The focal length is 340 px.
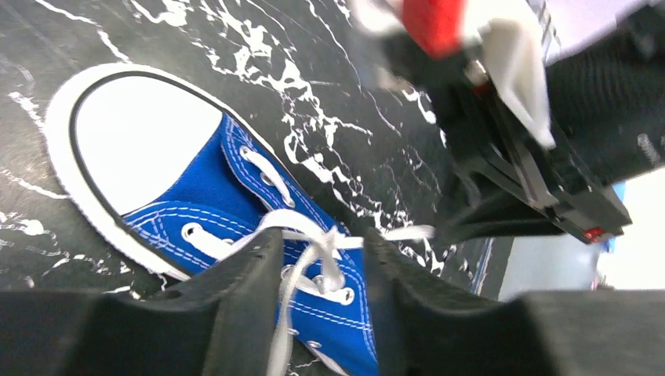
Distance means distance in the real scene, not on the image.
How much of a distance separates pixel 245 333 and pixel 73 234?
0.13 m

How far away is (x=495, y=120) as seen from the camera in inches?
5.17

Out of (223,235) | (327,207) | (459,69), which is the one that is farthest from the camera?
(327,207)

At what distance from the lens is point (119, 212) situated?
0.14m

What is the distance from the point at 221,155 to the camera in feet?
0.54

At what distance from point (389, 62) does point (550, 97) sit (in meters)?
0.07

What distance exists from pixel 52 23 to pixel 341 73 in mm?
186

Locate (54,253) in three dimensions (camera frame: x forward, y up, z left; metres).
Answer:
(0.154, -0.029, 0.125)

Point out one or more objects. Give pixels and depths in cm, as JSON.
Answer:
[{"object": "white toe cap", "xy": [142, 150], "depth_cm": 14.3}]

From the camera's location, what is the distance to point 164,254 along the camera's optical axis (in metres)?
0.15

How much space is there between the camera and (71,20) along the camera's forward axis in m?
0.16

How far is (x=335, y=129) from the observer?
0.27 meters

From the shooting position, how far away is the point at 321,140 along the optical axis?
0.847 feet

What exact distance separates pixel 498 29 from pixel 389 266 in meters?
0.07

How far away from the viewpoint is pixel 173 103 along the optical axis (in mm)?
155

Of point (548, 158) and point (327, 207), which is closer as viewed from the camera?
point (548, 158)

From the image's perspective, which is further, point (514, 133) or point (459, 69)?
point (514, 133)

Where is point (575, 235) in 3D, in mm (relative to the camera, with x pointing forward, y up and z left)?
(160, -21, -119)
